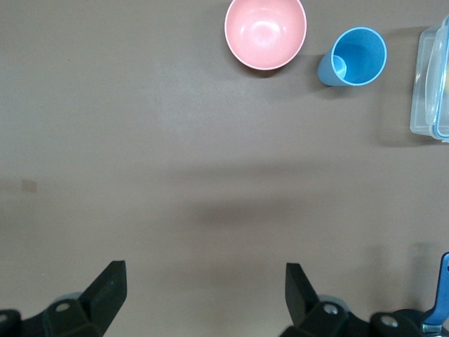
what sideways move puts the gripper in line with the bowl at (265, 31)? right: 84 millimetres
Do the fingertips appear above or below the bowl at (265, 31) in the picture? below
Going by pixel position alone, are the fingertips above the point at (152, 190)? no
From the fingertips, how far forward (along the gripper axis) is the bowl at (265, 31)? approximately 349 millimetres
